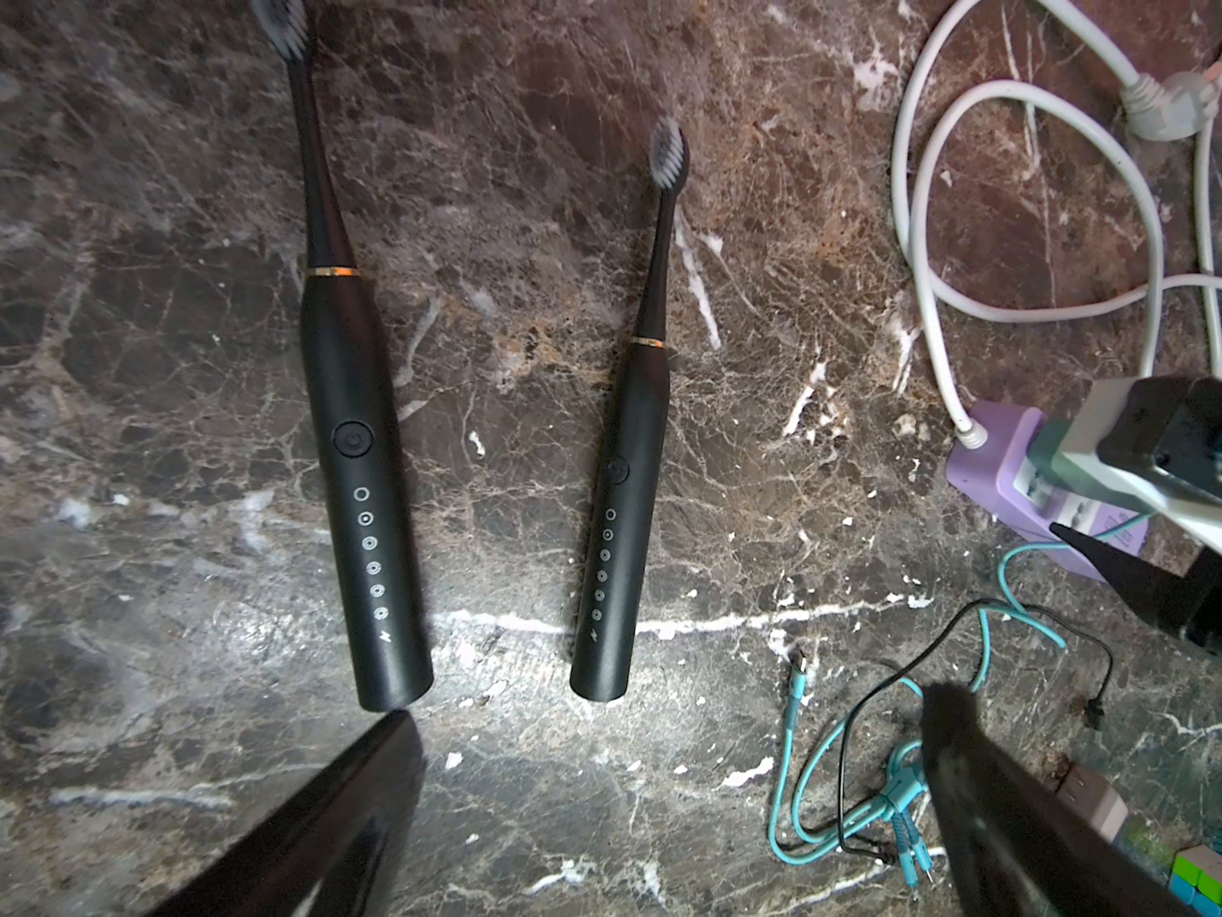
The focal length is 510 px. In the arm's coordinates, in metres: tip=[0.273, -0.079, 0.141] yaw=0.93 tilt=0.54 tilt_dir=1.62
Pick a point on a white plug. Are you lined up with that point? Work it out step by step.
White plug: pixel (1168, 109)
Going straight down, the gripper lands at: (537, 537)
Offset right in the image ≈ 0.369 m
Offset up in the image ≈ 0.205 m
Image right, in the arm's axes = (cos(yaw), sin(yaw)) = (cos(0.93), sin(0.93)) = (0.598, 0.802)
Image up, in the arm's axes = (-sin(yaw), cos(yaw)) = (-0.802, 0.598)
Move = offset right × image right + offset up × image up = 0.369 × (0.598, 0.802) + 0.205 × (-0.802, 0.598) = (0.056, 0.419) m
New position = tip + move = (0.273, -0.079) + (0.056, 0.419) = (0.329, 0.340) m
Length of the move = √(0.056² + 0.419²) = 0.423 m
Lined up (within 0.02 m)? 0.423 ≥ 0.02, so no
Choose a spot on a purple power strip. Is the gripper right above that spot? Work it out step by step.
Purple power strip: pixel (990, 472)
Going straight down, the gripper lands at: (537, 537)
Offset right in the image ≈ 0.235 m
Offset up in the image ≈ 0.012 m
Image right, in the arm's axes = (cos(yaw), sin(yaw)) = (cos(0.93), sin(0.93)) = (0.598, 0.802)
Image up, in the arm's axes = (-sin(yaw), cos(yaw)) = (-0.802, 0.598)
Move = offset right × image right + offset up × image up = 0.235 × (0.598, 0.802) + 0.012 × (-0.802, 0.598) = (0.131, 0.196) m
New position = tip + move = (0.273, -0.079) + (0.131, 0.196) = (0.404, 0.117) m
Length of the move = √(0.131² + 0.196²) = 0.236 m
Lined up (within 0.02 m)? 0.236 ≥ 0.02, so no
